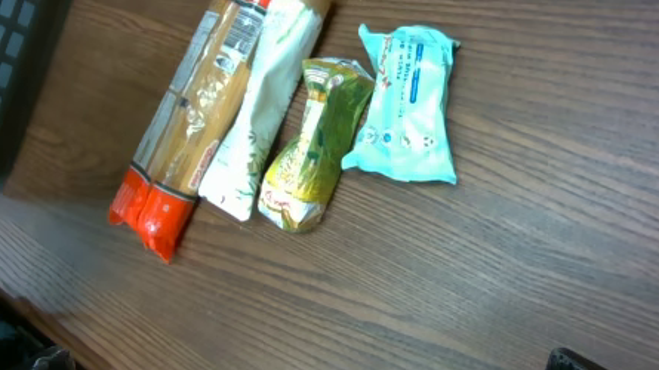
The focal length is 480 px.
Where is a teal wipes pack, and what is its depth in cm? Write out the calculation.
Pixel: (402, 147)
Edge pixels: (398, 180), (402, 27)
Span in the image = √((402 − 398)² + (180 − 27)²) = 153 px
Real span ≈ 11.9 cm
Distance from the camera = focal length × real span ÷ span in the image = 480 × 11.9 ÷ 153 = 37.3 cm
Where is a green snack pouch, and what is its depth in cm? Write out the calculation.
Pixel: (302, 176)
Edge pixels: (286, 230), (343, 59)
Span in the image = √((343 − 286)² + (230 − 59)²) = 180 px
Real span ≈ 14.0 cm
Distance from the camera = focal length × real span ÷ span in the image = 480 × 14.0 ÷ 180 = 37.3 cm
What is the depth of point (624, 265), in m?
0.314
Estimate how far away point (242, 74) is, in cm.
42.7
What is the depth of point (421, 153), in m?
0.355
